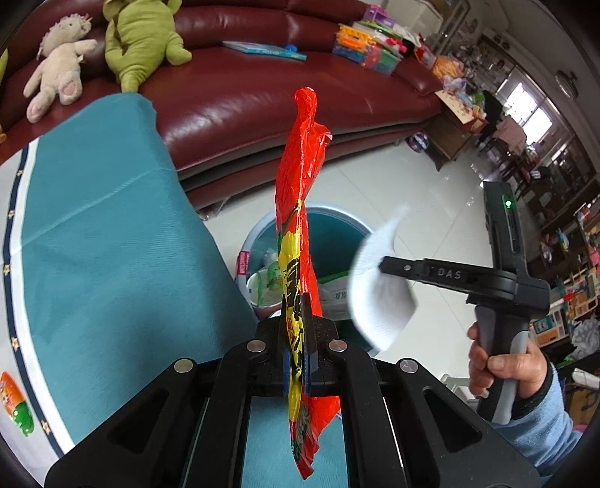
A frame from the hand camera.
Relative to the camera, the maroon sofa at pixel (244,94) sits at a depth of 451 mm.
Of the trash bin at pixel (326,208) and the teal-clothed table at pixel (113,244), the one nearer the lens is the teal-clothed table.
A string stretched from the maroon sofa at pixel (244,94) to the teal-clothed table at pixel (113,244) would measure 457 mm.
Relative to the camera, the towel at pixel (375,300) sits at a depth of 207 mm.
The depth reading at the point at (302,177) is 86 mm.
